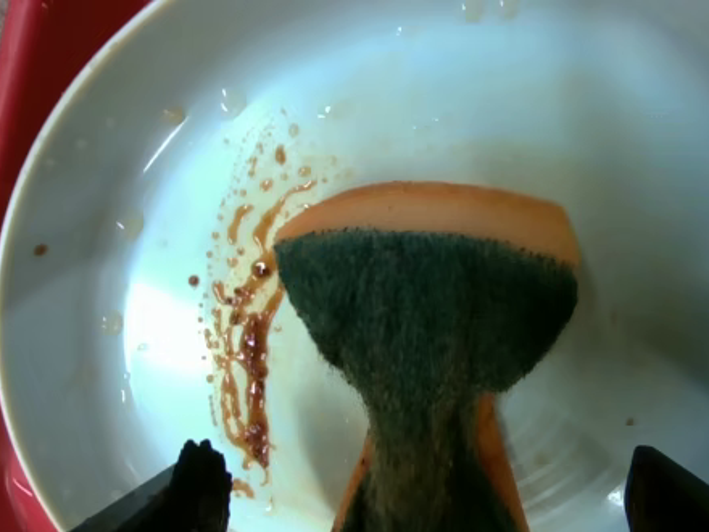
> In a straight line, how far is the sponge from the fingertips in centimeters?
3.9
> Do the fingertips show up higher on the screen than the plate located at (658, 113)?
no
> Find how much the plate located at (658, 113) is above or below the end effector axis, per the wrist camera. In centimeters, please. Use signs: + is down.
-5.8
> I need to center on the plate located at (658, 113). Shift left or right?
right
